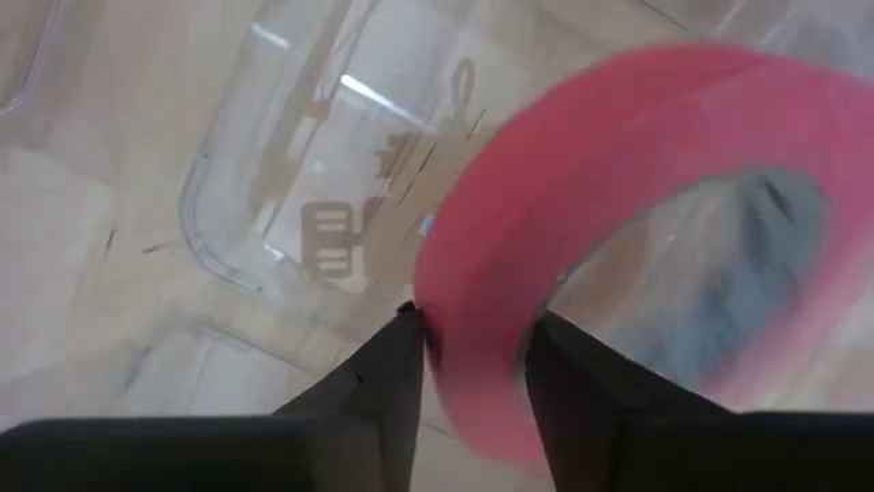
What's the distance from the claw tips to the tape? Use mm. 62 mm
